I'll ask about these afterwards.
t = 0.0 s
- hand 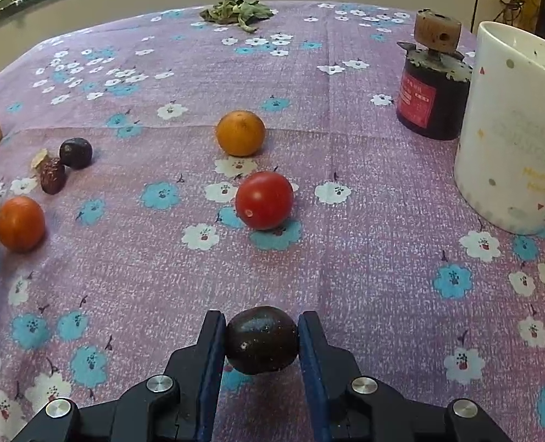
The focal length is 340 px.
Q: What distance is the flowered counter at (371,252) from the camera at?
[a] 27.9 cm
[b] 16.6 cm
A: [b] 16.6 cm
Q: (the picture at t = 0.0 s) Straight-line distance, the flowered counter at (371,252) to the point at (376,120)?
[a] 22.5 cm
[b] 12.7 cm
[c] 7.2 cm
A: [b] 12.7 cm
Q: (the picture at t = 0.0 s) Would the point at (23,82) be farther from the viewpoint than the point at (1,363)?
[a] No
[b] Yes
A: [b] Yes
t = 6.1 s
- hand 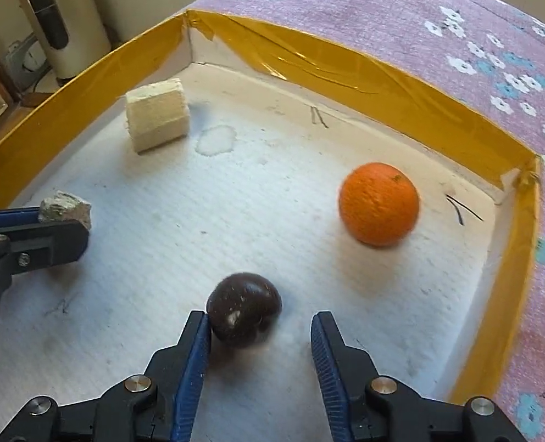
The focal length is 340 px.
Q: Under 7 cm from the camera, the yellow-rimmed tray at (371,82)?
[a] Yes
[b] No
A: [b] No
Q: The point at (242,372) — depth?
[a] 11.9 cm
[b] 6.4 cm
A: [a] 11.9 cm
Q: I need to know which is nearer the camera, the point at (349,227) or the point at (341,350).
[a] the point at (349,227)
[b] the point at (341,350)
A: [b] the point at (341,350)
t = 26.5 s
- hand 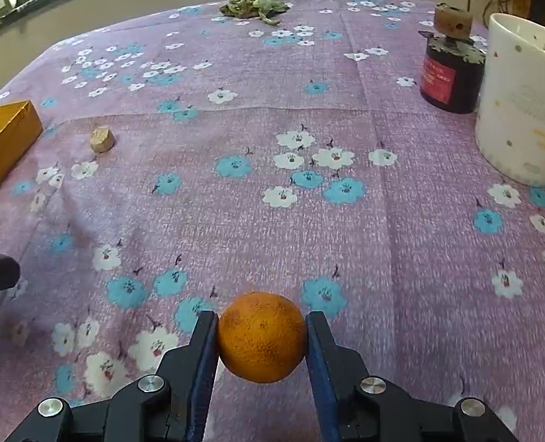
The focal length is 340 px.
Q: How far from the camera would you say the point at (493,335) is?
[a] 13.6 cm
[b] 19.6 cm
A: [a] 13.6 cm
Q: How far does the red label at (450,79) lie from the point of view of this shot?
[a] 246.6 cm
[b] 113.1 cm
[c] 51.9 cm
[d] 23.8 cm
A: [d] 23.8 cm
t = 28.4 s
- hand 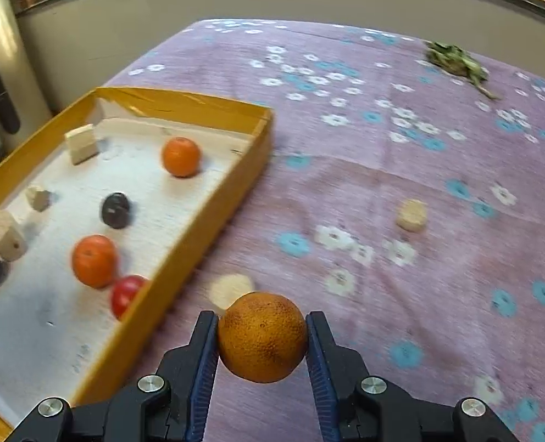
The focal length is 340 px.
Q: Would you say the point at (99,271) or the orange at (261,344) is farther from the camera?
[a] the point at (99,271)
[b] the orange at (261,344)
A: [a] the point at (99,271)
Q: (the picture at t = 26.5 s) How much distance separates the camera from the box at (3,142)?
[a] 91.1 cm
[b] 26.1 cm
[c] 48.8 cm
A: [b] 26.1 cm
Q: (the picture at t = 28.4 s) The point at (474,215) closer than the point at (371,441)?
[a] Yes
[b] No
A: [b] No
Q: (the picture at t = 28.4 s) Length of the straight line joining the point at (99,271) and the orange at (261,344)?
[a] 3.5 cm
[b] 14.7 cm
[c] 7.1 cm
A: [b] 14.7 cm
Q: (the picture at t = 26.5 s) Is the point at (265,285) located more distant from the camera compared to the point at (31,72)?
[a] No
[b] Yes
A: [a] No
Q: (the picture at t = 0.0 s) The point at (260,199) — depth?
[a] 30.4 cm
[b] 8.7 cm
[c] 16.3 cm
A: [c] 16.3 cm
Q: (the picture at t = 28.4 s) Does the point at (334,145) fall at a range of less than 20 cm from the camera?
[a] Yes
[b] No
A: [b] No
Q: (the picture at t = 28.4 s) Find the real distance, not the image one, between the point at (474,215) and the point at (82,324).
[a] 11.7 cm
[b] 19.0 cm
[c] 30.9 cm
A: [c] 30.9 cm
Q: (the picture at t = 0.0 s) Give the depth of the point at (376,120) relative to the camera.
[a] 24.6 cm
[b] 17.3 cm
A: [a] 24.6 cm
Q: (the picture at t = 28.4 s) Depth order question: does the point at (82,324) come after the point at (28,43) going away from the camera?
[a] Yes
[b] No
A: [b] No
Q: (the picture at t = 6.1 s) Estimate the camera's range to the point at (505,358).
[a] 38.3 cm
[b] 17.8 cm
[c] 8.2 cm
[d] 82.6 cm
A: [c] 8.2 cm
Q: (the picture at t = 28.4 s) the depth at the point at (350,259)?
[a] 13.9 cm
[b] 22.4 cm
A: [b] 22.4 cm
